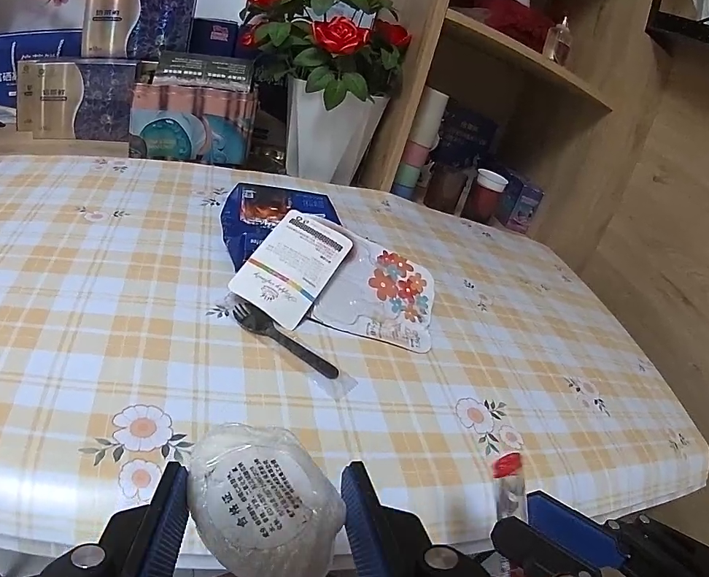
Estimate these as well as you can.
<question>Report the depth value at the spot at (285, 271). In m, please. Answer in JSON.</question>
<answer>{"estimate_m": 0.392}</answer>
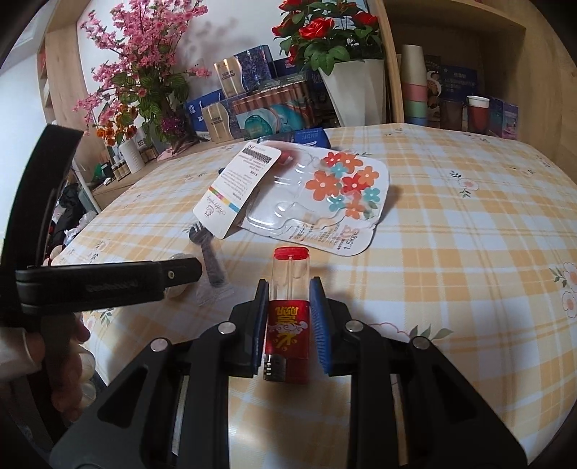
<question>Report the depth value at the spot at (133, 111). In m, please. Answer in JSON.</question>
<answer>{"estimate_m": 0.838}</answer>
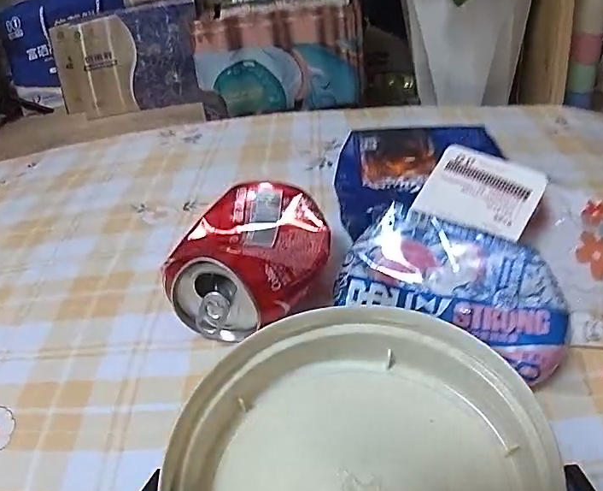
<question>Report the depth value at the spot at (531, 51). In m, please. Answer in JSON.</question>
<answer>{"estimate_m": 0.625}</answer>
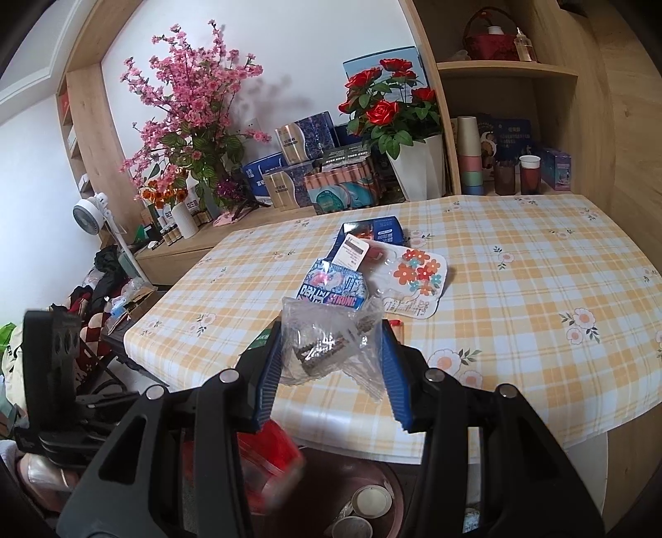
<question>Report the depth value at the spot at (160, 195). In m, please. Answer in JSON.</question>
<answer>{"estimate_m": 1.095}</answer>
